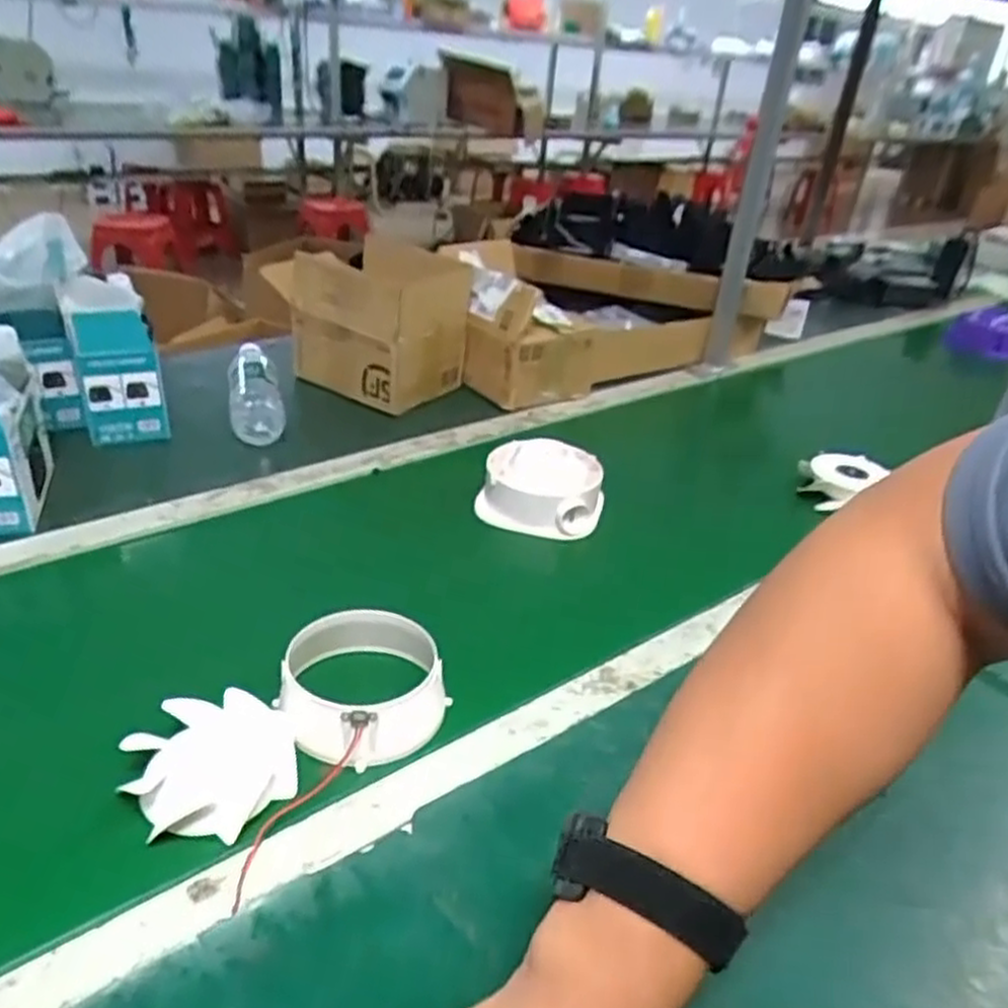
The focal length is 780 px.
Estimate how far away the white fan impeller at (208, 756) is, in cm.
52.8
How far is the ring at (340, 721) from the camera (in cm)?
59.4
